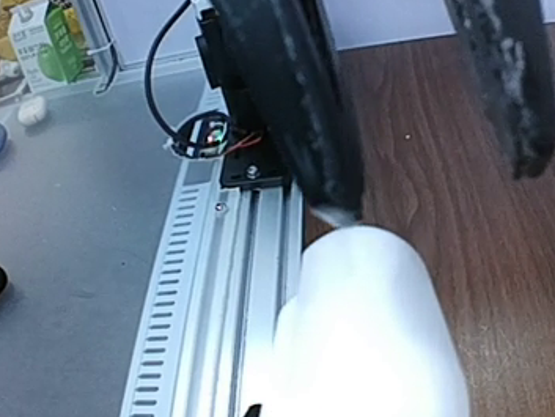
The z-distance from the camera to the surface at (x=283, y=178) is 48.6 centimeters.
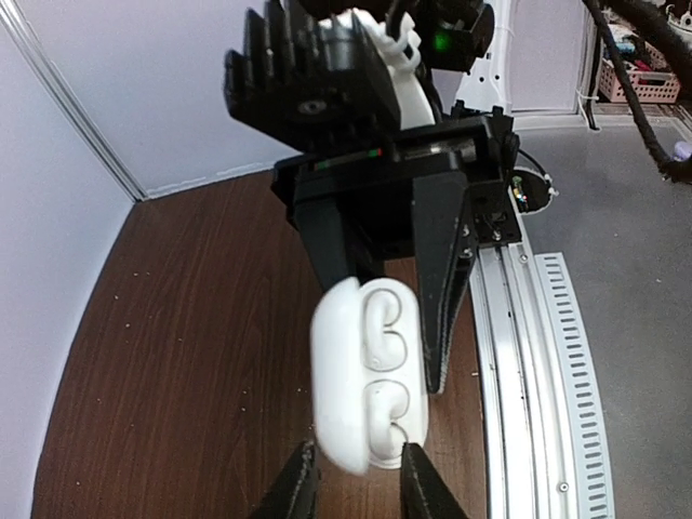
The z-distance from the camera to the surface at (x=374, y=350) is 11.6 centimeters.
